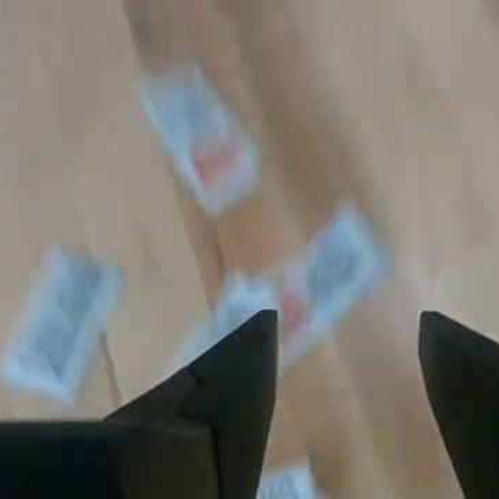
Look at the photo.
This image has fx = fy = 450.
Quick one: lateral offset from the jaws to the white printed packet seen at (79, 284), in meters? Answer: Left 0.107 metres.
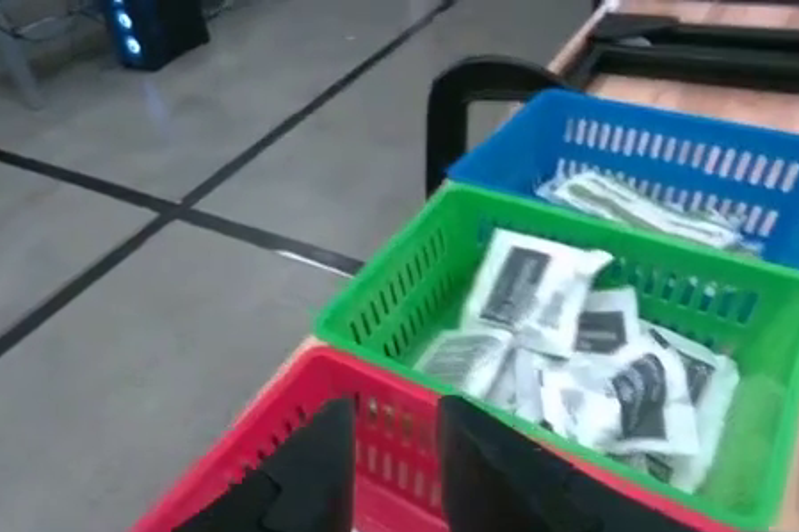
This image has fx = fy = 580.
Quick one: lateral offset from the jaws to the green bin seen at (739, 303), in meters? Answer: Right 0.141 metres.
